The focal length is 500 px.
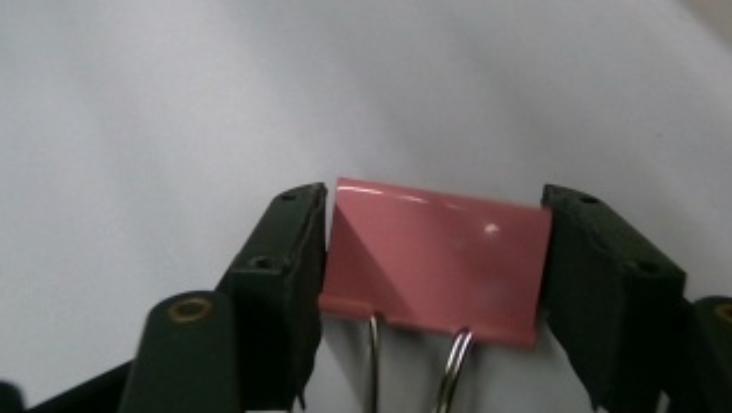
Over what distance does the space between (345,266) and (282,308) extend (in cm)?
2.2

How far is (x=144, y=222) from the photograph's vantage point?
12.6cm

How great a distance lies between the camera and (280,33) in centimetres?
14.0

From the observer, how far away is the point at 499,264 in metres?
0.085

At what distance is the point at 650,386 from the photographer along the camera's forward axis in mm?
68

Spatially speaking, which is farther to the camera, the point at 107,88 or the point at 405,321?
the point at 107,88

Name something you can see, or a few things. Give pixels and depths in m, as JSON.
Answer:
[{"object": "pink binder clip", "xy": [432, 259], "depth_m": 0.086}, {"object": "table", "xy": [125, 81], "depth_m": 0.140}]

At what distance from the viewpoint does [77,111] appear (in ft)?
0.456

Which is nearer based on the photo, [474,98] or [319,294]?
[319,294]

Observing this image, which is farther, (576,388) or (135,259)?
(135,259)

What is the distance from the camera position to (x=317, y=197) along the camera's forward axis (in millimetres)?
92

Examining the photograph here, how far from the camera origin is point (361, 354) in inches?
4.27

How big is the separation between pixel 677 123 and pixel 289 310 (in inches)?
4.09

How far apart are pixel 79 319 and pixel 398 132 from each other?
0.286ft

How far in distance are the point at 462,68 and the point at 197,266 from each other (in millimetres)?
83

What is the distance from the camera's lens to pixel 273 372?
7.0 cm

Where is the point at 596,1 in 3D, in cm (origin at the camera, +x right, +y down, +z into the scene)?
(6.3, -5.6, 13.1)

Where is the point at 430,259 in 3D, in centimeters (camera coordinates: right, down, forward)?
(1.1, 0.9, 8.6)
